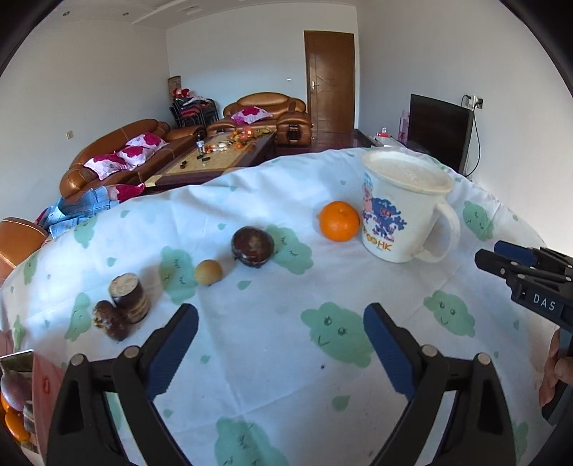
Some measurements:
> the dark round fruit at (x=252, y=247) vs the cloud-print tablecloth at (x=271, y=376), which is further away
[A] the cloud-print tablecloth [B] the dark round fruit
[B]
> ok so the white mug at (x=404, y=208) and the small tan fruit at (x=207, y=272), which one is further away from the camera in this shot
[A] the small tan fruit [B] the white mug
[A]
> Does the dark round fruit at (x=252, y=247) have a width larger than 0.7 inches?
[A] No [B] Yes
[B]
